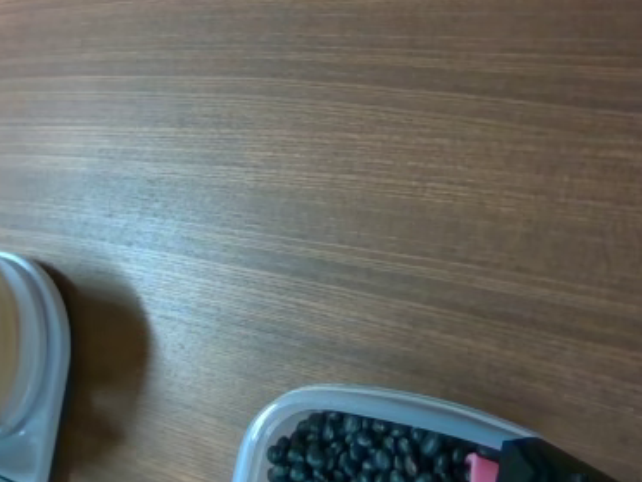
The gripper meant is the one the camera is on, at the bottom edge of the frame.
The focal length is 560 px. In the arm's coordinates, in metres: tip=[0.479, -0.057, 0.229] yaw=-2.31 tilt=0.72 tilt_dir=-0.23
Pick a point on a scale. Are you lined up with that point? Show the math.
Scale: pixel (14, 448)
Going straight down, the gripper lands at: (393, 401)
Offset right in the picture: about -0.274 m
Offset up in the picture: about -0.047 m
Picture right, in the arm's axes = (cos(yaw), sin(yaw)) = (cos(-2.31), sin(-2.31)) = (-0.674, -0.739)
Picture up, in the arm's axes = (-sin(yaw), cos(yaw)) = (0.739, -0.674)
Move = offset right * picture right + offset up * picture up = -0.274 * (-0.674, -0.739) + (-0.047) * (0.739, -0.674) = (0.150, 0.234) m
Goal = tip + move = (0.479, -0.057) + (0.150, 0.234) = (0.629, 0.177) m
Distance to move = sqrt(0.150^2 + 0.234^2) = 0.278 m
Lined up (within 0.02 m)? 0.278 >= 0.02, so no
